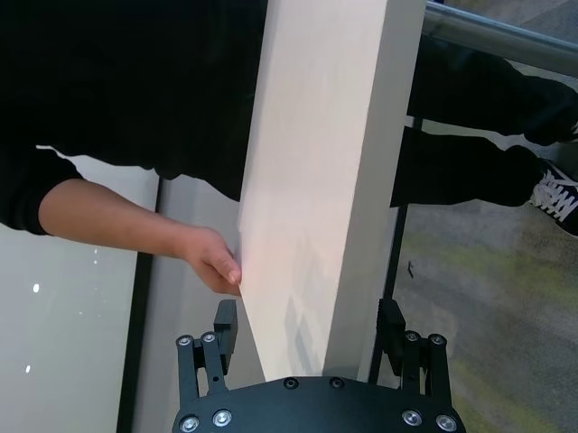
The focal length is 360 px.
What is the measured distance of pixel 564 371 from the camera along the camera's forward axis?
2.618 ft

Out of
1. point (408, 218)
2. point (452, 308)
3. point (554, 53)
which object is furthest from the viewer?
point (408, 218)

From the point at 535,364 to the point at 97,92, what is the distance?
108.7cm

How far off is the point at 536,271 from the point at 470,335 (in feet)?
0.961

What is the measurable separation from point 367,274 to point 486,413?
113.0 cm

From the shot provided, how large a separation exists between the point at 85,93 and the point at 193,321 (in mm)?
1053

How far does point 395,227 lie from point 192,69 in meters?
1.202

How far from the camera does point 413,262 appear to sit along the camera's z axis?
1413 mm

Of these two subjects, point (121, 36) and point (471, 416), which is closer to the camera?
point (121, 36)

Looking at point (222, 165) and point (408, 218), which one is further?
point (408, 218)

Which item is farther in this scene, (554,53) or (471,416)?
(471,416)

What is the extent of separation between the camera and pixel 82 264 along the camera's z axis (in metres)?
1.239

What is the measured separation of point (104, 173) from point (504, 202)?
121.8 centimetres

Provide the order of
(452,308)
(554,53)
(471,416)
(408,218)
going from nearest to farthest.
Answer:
(554,53)
(471,416)
(452,308)
(408,218)

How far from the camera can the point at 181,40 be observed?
478 millimetres

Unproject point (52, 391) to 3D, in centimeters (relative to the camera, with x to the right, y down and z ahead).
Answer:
(-83.6, 62.0, 126.4)

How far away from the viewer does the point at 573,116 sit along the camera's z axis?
729mm

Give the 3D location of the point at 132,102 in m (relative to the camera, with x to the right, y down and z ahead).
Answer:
(-0.213, -0.164, 0.492)

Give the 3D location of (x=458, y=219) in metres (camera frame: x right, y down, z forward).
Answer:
(0.584, -0.002, 1.188)

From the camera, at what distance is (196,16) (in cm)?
47.8

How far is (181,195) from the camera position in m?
1.291

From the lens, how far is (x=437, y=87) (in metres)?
0.666

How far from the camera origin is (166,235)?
0.430 meters
